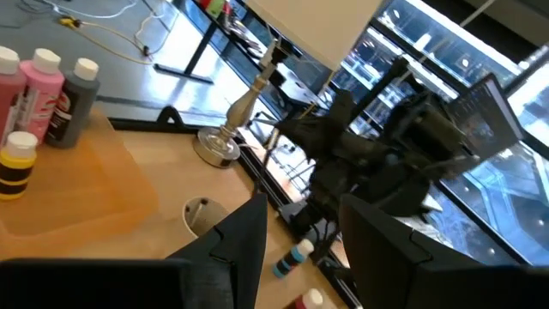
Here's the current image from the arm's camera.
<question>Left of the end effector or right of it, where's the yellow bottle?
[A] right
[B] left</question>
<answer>[B]</answer>
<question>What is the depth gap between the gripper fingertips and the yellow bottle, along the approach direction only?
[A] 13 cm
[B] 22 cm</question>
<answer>[B]</answer>
